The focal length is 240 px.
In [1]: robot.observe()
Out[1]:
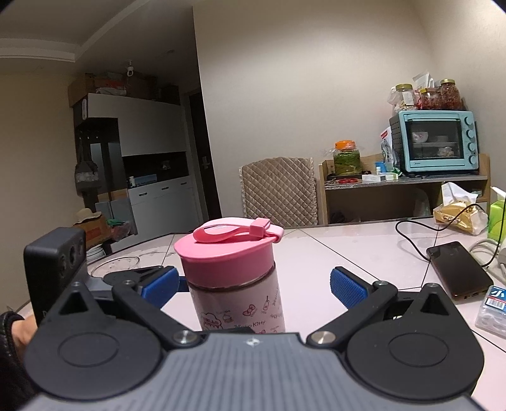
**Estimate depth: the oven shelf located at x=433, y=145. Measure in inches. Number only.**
33.4

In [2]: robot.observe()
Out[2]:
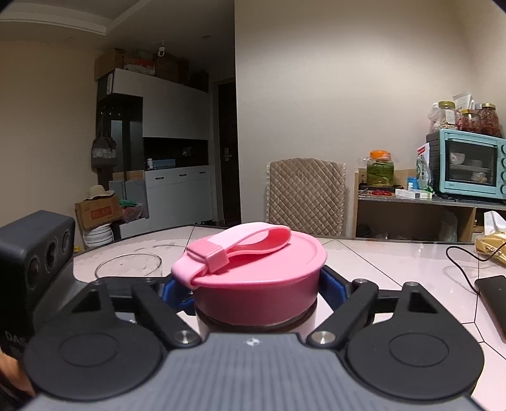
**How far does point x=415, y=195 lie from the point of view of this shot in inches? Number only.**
31.9

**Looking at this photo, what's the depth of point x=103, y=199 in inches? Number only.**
70.6

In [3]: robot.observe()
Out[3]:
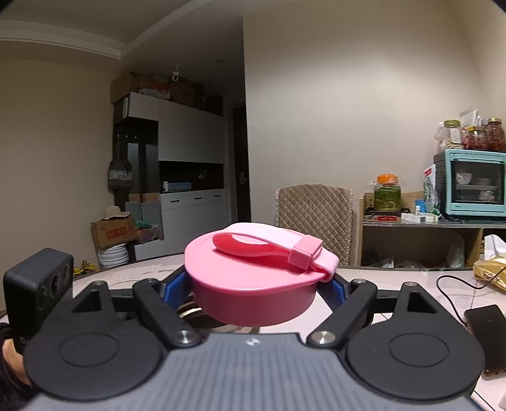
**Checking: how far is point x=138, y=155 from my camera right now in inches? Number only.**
94.3

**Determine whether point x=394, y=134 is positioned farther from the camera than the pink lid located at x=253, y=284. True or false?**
true

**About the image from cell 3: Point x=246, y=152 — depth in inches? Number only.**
128.3

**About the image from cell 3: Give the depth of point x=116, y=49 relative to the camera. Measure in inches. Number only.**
65.0

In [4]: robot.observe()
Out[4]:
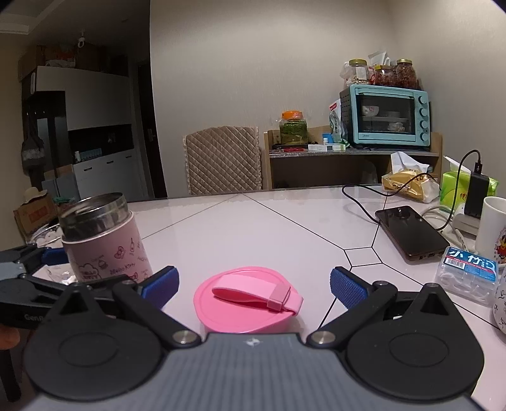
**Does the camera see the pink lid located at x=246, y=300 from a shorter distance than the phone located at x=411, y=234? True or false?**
true

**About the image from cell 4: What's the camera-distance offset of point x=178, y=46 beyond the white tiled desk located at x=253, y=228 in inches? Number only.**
29.8

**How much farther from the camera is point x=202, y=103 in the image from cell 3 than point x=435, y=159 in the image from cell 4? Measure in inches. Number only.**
75.9

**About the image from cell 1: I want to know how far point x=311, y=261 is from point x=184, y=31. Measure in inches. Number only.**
90.0

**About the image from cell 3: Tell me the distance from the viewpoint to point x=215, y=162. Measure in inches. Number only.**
123.3

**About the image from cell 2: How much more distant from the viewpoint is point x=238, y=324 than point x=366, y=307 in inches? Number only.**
1.2

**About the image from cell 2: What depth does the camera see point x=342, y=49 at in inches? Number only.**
42.2

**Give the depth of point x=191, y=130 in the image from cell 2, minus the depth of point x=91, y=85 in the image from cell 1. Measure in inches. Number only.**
46.2

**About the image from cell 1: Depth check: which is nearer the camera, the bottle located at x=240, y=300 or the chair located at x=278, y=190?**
bottle

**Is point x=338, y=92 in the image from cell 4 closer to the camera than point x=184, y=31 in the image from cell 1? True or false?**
true

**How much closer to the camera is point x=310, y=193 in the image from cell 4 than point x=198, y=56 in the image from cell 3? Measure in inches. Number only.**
57.7

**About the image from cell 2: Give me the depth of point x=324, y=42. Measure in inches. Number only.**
43.6

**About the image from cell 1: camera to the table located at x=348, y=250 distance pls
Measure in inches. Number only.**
18.0

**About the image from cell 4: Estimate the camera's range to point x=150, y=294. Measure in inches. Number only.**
3.7

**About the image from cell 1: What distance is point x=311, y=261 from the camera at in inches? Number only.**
17.5

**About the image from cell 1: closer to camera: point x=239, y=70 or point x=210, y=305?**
point x=210, y=305

